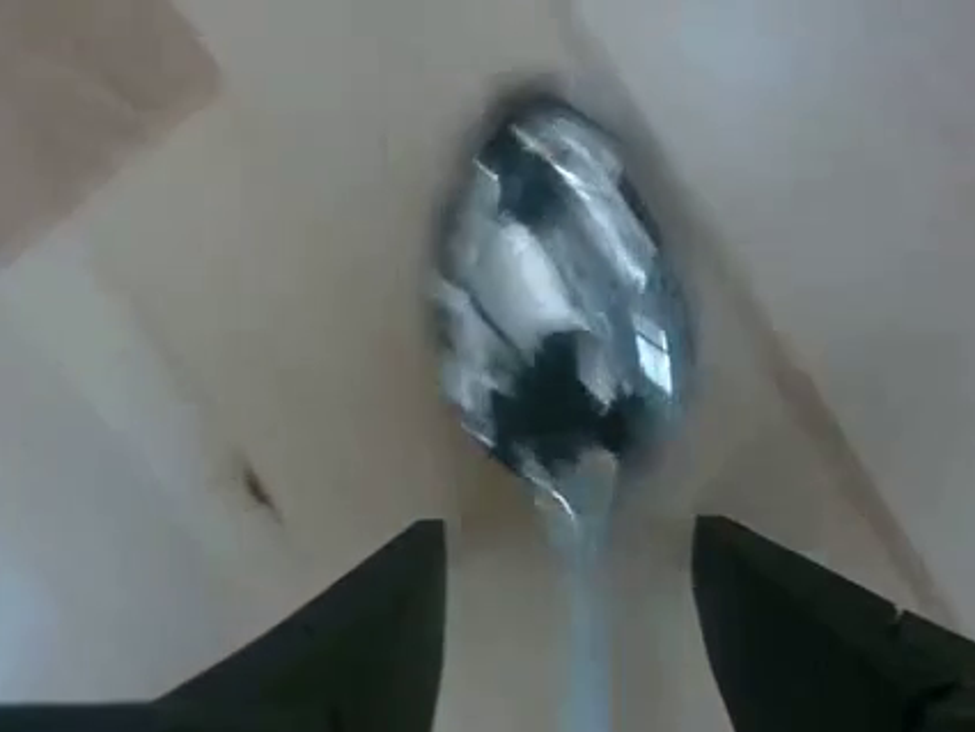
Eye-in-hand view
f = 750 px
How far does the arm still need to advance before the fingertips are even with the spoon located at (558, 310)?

0.6cm

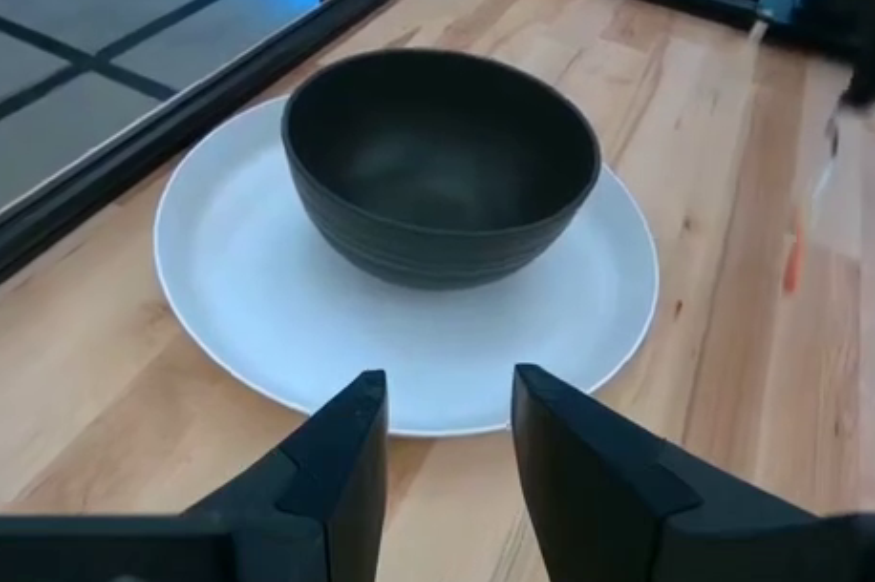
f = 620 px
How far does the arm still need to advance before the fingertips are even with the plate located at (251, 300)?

18.4cm

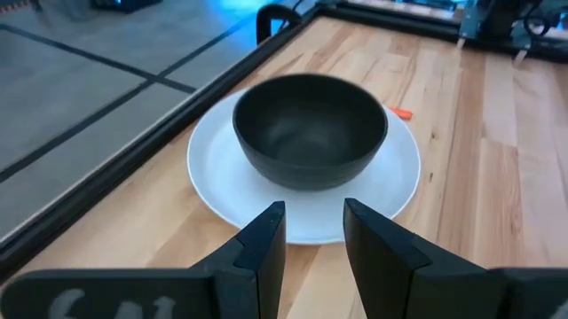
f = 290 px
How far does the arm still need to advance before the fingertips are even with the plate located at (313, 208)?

15.8cm

